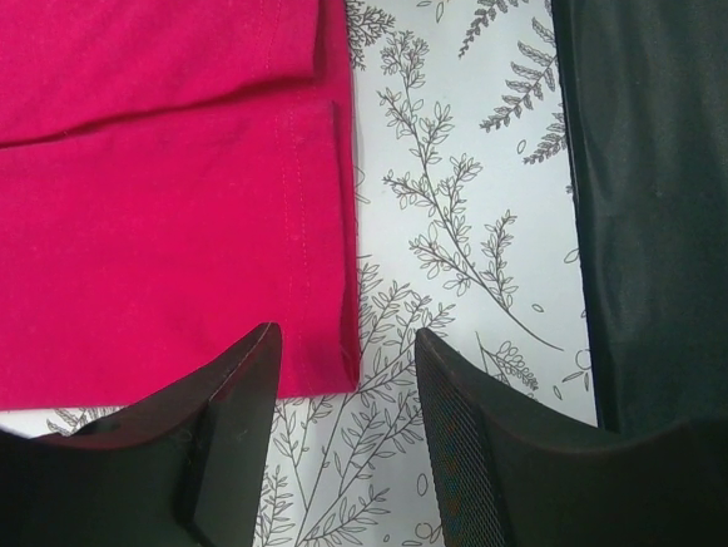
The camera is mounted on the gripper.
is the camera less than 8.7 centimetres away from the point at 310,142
No
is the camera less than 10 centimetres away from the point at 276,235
No
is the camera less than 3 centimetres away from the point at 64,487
No
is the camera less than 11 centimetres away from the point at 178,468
Yes
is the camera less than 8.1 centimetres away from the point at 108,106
No
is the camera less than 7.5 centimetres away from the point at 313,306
No
